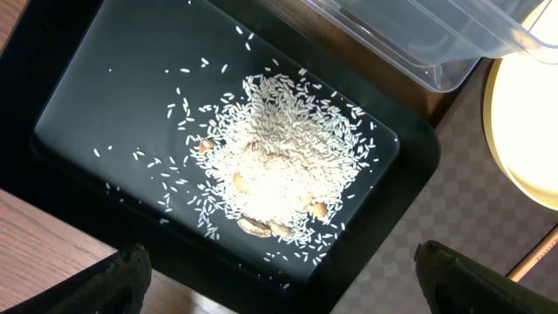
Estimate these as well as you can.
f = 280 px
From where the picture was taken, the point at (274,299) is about 23.6 cm away.
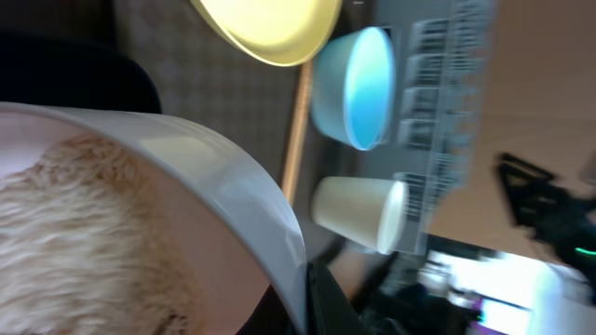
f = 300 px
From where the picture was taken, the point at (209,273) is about 12.5 cm away.
